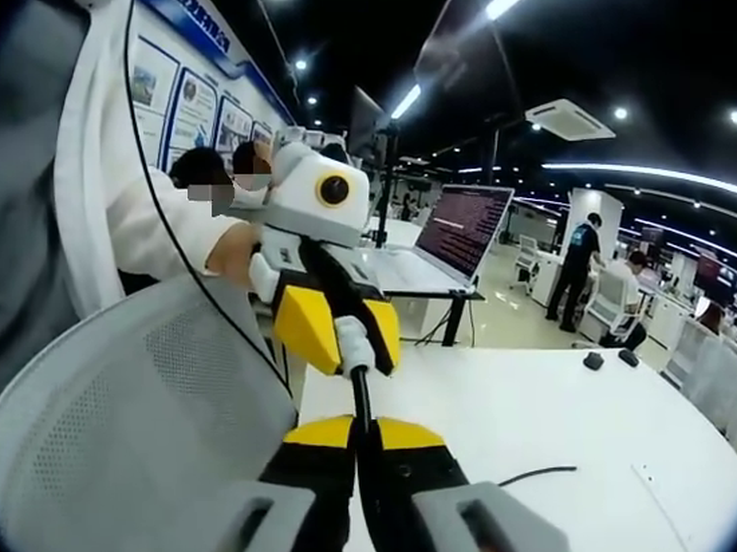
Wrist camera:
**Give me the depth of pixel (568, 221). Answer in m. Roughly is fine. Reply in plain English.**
I'd estimate 4.9 metres.

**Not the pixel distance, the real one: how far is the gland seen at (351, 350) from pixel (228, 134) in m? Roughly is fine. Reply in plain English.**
About 3.2 metres, straight-line.

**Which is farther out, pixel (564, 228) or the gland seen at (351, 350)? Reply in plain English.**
The more distant is pixel (564, 228).

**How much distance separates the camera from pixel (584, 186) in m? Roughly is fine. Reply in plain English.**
It's roughly 4.7 metres from the lens.

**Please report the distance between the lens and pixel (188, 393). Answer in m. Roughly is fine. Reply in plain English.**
Looks like 0.2 metres.

